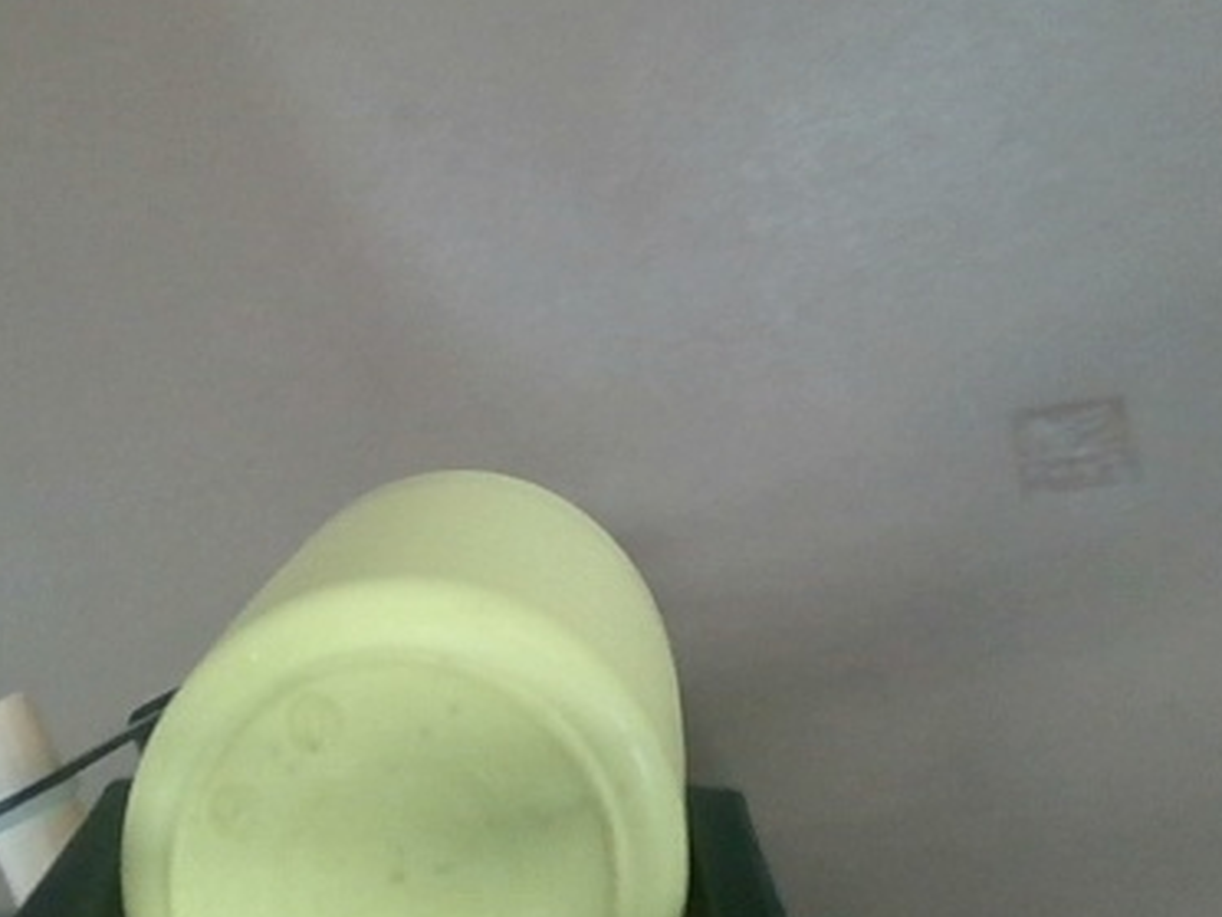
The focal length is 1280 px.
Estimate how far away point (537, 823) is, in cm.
12.7
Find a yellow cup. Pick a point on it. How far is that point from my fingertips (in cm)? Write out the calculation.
Where the fingertips would meet: at (433, 846), depth: about 16.4 cm
Yellow cup: at (402, 839), depth: about 12.8 cm
Forward = object depth - fingertip depth = 12.8 - 16.4 = -3.6 cm
Right of the fingertips: about -0.1 cm
Down from the fingertips: about -1.4 cm
Total distance = sqrt(forward^2 + right^2 + down^2) = sqrt((-3.6)^2 + (-0.1)^2 + (-1.4)^2) = 3.9 cm
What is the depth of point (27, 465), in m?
0.376
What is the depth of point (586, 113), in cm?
35.2
